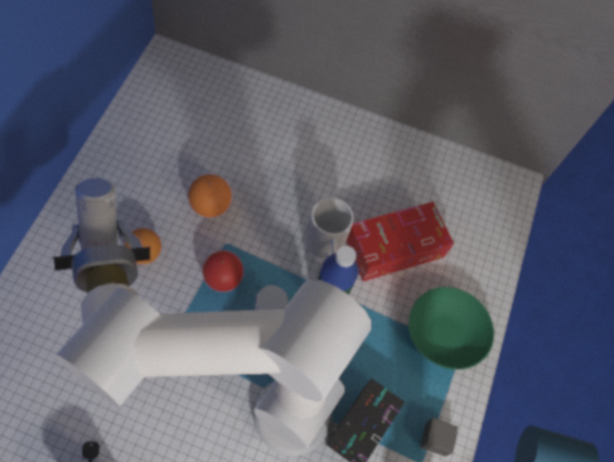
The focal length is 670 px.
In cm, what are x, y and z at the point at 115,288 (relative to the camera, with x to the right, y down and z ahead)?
(-23.0, 6.9, 79.3)

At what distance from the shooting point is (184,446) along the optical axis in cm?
107.9

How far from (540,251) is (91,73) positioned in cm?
164.4

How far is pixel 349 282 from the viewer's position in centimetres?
109.3

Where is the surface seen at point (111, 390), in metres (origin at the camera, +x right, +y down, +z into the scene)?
(-0.217, 0.177, 0.731)

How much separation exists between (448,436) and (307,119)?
687 millimetres

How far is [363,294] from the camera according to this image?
1240mm

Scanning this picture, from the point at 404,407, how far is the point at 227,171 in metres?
0.56

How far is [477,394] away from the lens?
1.18 meters

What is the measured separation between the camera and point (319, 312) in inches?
29.29

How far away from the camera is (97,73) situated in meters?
1.26

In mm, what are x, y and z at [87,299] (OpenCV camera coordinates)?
(-267, 83, 800)

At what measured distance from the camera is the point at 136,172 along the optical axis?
1.30 metres

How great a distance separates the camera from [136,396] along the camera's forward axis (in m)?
1.10

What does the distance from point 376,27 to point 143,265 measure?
60.8 cm

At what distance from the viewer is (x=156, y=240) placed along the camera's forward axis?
3.887 feet
